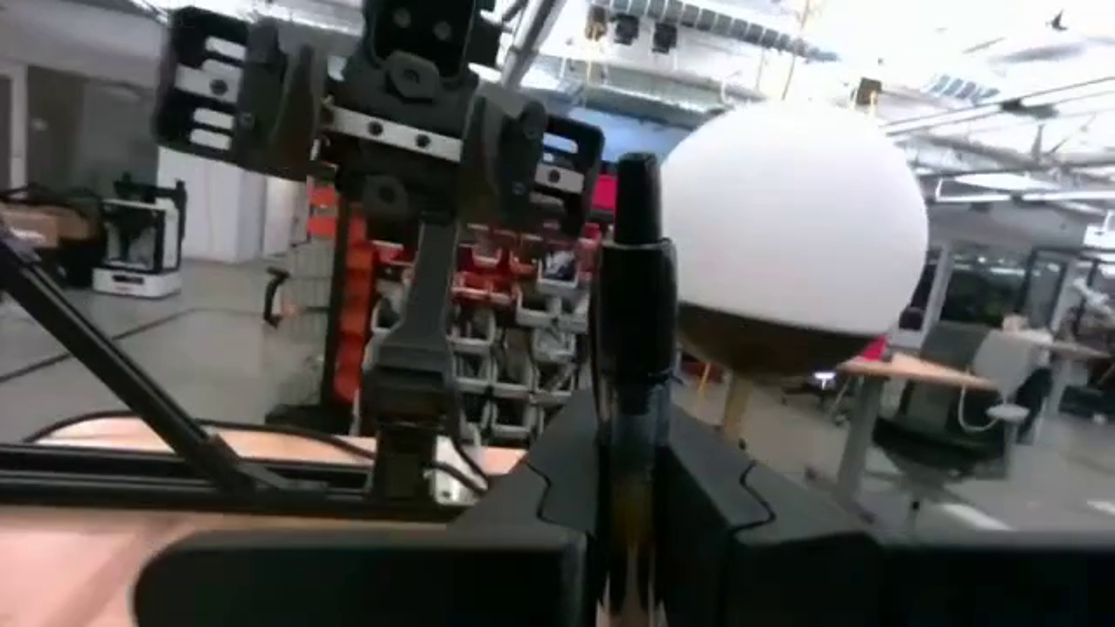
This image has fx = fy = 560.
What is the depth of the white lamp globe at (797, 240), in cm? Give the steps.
Real size ≈ 17.8 cm
Edge pixels: (777, 103), (817, 368)
Apparent size = √((817 − 777)² + (368 − 103)²) = 268 px
Distance from the camera = focal length × real size ÷ apparent size = 560 × 17.8 ÷ 268 = 37.2 cm
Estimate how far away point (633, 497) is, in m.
0.078
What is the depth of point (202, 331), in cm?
359.7
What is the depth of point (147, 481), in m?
0.480
